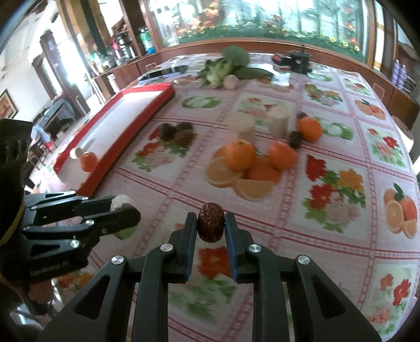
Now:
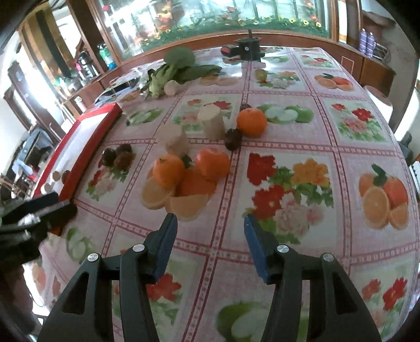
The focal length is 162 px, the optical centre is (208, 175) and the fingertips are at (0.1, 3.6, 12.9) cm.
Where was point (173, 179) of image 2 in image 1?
[246, 162]
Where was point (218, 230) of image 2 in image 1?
[283, 212]
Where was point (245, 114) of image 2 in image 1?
[307, 121]
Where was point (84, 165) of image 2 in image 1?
[132, 136]
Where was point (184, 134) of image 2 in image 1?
[254, 125]
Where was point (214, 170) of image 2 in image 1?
[286, 162]
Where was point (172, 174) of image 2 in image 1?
[246, 158]
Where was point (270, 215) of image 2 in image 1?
[322, 207]
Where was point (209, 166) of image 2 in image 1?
[284, 157]
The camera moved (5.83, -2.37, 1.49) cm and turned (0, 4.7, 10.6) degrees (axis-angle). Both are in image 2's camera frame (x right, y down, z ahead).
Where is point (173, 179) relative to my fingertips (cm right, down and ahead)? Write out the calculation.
Same point in image 1: (246, 162)
Lens distortion: small
With the camera's turn undone = (246, 162) rotated by (0, -4.7, -10.6) degrees = (229, 157)
Shift in x = 229 - 173 = 56 px
Pixels from centre = 229 - 208 = 21 px
Depth = (focal length × move right - pixels from centre × move ahead) / shift = (162 × 5.83 - 21 × 1.49) / 56 = (944.46 - 31.29) / 56 = 913.17 / 56 = 16.3 cm
Right of the camera = (x - centre x) × depth / focal length = (173 - 208) × 16.3 / 162 = -3.5 cm
Down from the camera = (y - centre y) × depth / focal length = (179 - 175) × 16.3 / 162 = 0.4 cm
Offset = (right, down, depth) - fingertips = (-3.5, 0.4, 16.3) - (0.1, 3.6, 12.9) = (-3.6, -3.2, 3.4) cm
Between the fingers? no
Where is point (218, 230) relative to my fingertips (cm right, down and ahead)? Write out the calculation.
Same point in image 1: (283, 212)
Lens distortion: too large to triangulate
Depth ≈ 13.6 cm
Right of the camera ≈ 0.9 cm
Down from the camera ≈ 4.8 cm
Offset = (right, down, depth) - fingertips = (0.9, 4.8, 13.6) - (0.1, 3.6, 12.9) = (0.8, 1.2, 0.7) cm
Between the fingers? maybe
